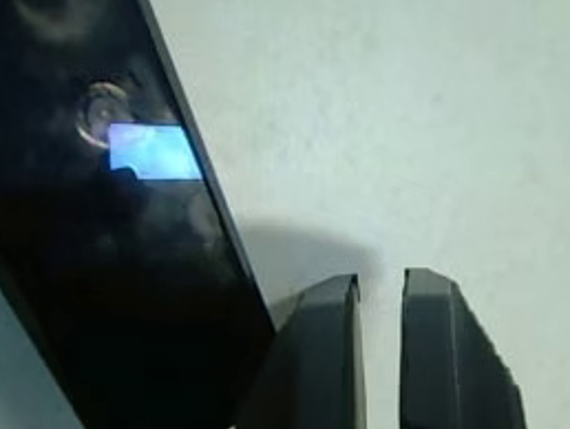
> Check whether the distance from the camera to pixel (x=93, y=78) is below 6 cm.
nope
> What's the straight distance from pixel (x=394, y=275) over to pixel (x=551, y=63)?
5.2 cm
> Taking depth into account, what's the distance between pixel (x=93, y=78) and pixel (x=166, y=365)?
3.8 cm
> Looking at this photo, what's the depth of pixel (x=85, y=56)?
8.1 cm
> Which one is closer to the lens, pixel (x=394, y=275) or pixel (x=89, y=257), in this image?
pixel (x=89, y=257)
